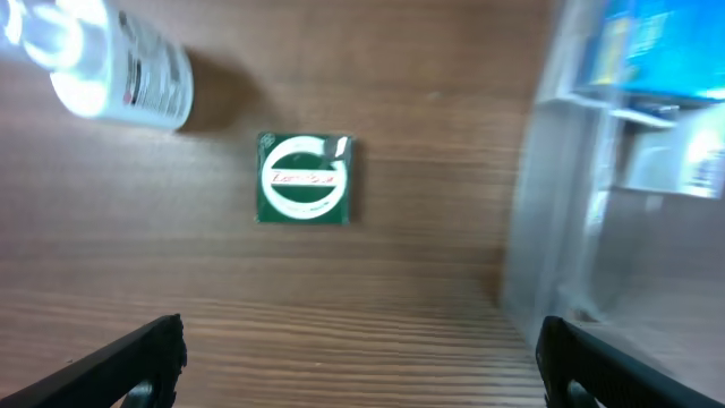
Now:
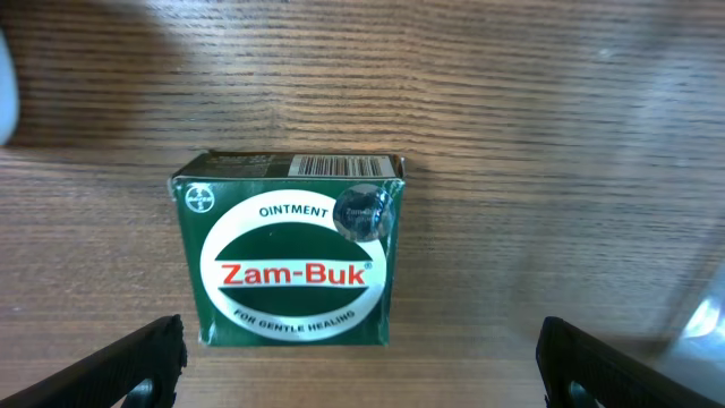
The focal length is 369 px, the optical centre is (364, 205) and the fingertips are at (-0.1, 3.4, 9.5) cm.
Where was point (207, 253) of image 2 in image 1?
[267, 165]
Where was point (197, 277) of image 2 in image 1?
[260, 178]
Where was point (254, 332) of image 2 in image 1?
[282, 212]
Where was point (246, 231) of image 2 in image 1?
[285, 155]
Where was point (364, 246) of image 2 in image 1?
[335, 163]
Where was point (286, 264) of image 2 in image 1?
[300, 172]
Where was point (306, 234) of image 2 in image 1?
[310, 157]
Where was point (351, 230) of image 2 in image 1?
[329, 156]
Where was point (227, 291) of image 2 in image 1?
[273, 186]
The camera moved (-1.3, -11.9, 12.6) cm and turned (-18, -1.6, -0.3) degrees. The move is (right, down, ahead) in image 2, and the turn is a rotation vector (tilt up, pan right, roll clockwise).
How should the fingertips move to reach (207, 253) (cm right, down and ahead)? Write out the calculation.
Match in image 1: (267, 165)
Lens distortion: small
Without the rotation = (267, 165) rotated by (18, 1.6, 0.3) degrees = (270, 40)
Disparity in y = 40 - 253 = -213 px
Pixels from centre = 40 - 205 = -165 px
Depth = (focal length · move down - pixels from centre · move ahead) / disparity = (369 · (-11.9) - (-165) · 12.6) / (-213) = (-4391.1 - (-2079)) / (-213) = -2312.1 / (-213) = 10.9 cm
Right of the camera = (x - centre x) · depth / focal length = (207 - 364) · 10.9 / 369 = -4.6 cm
Down from the camera = (y - centre y) · depth / focal length = (253 - 205) · 10.9 / 369 = 1.4 cm
From the fingertips = (right, down, depth) - fingertips = (-4.6, 1.4, 10.9) - (-0.1, 3.4, 9.5) = (-4.5, -2.0, 1.4) cm
Would the fingertips close on that exact spot? no
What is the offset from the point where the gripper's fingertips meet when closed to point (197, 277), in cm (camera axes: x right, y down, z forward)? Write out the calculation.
Match in image 1: (260, 178)
Lens distortion: small
Without the rotation = (260, 178) rotated by (18, 1.6, 0.3) degrees = (264, 55)
Disparity in y = 55 - 277 = -222 px
Pixels from centre = 55 - 205 = -150 px
Depth = (focal length · move down - pixels from centre · move ahead) / disparity = (369 · (-11.9) - (-150) · 12.6) / (-222) = (-4391.1 - (-1890)) / (-222) = -2501.1 / (-222) = 11.3 cm
Right of the camera = (x - centre x) · depth / focal length = (197 - 364) · 11.3 / 369 = -5.1 cm
Down from the camera = (y - centre y) · depth / focal length = (277 - 205) · 11.3 / 369 = 2.2 cm
From the fingertips = (right, down, depth) - fingertips = (-5.1, 2.2, 11.3) - (-0.1, 3.4, 9.5) = (-5.0, -1.2, 1.8) cm
Would the fingertips close on that exact spot? no
